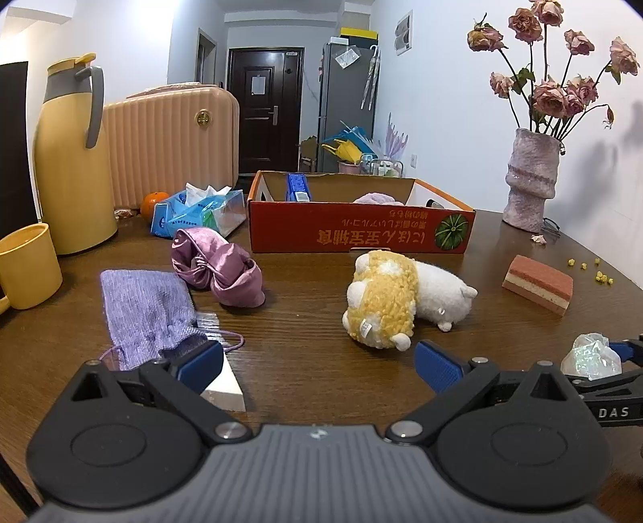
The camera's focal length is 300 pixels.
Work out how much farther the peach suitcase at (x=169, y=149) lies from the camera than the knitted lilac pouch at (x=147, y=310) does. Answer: about 26.1 cm
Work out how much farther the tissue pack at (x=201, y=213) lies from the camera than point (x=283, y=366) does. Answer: about 19.3 cm
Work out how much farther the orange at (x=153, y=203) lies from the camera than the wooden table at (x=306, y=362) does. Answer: about 22.5 cm
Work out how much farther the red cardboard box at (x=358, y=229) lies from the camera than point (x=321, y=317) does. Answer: about 11.3 cm
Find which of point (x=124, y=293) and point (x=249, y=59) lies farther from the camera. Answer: point (x=249, y=59)
